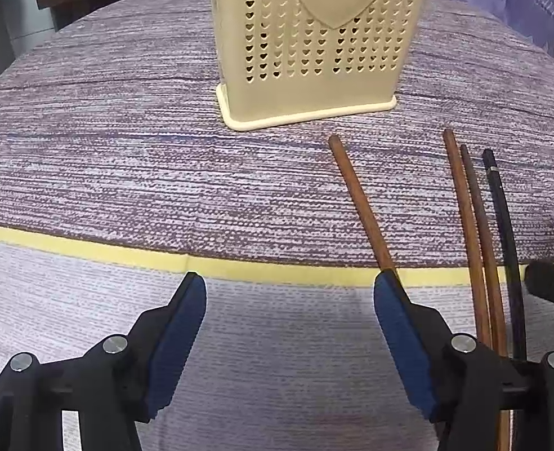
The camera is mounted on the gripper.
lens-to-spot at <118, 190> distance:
191 millimeters
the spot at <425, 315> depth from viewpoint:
90 millimeters
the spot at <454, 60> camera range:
303 millimeters
